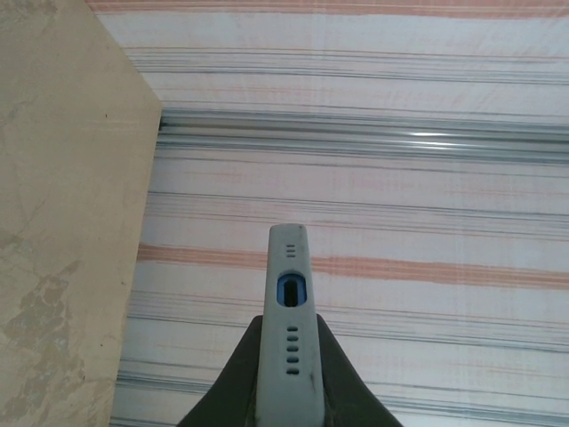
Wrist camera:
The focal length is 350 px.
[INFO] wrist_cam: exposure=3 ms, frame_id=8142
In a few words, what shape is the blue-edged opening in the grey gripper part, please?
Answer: Elongated with rounded ends
Distance of the surface at [531, 194] from the lens?
Answer: ~64.3 cm
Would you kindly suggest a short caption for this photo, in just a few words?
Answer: Grey gripper in front of striped surface
How far would I have to move to get from the spot seen at [289, 294] to the surface at [486, 163] in a straight line?
Answer: ~70.1 cm
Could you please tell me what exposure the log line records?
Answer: The log line records an exposure of 3 ms.
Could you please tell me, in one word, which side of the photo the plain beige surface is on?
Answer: Left
The spot seen at [289, 294] and the surface at [396, 165]: how much farther off is the second one?
Answer: ~57.8 cm
